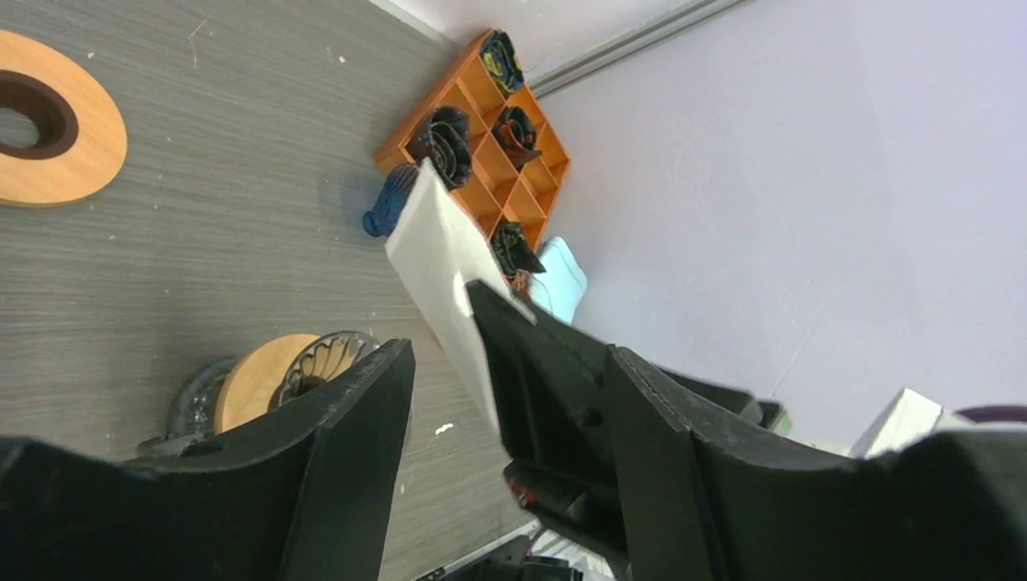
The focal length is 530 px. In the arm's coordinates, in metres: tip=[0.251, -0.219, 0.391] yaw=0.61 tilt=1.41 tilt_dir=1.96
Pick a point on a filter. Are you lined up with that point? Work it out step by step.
Filter: at (442, 260)
Where the gripper would land if lowered straight down: (67, 452)
Gap right in the picture ≈ 0.019 m
Gap up in the picture ≈ 0.054 m
Picture right, in the arm's axes = (cos(yaw), sin(yaw)) = (cos(0.61), sin(0.61)) = (0.820, 0.573)
Picture up, in the arm's axes = (-sin(yaw), cos(yaw)) = (-0.573, 0.820)
Move = gap right * picture right + gap up * picture up = 0.019 * (0.820, 0.573) + 0.054 * (-0.573, 0.820) = (-0.015, 0.055) m
New position = tip + move = (0.251, -0.219) + (-0.015, 0.055) = (0.236, -0.164) m
Length of the move = sqrt((-0.015)^2 + 0.055^2) = 0.057 m
Lined up (within 0.02 m)? 0.057 >= 0.02, so no
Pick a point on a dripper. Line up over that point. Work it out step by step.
Dripper: at (325, 358)
Where the gripper would land if lowered straight down: (67, 452)
Gap right in the picture ≈ 0.092 m
Gap up in the picture ≈ 0.063 m
Picture right, in the arm's axes = (cos(yaw), sin(yaw)) = (cos(0.61), sin(0.61)) = (0.820, 0.573)
Picture up, in the arm's axes = (-sin(yaw), cos(yaw)) = (-0.573, 0.820)
Move = gap right * picture right + gap up * picture up = 0.092 * (0.820, 0.573) + 0.063 * (-0.573, 0.820) = (0.039, 0.104) m
New position = tip + move = (0.251, -0.219) + (0.039, 0.104) = (0.290, -0.115) m
Length of the move = sqrt(0.039^2 + 0.104^2) = 0.111 m
Already lined up (within 0.02 m)? 0.111 >= 0.02, so no
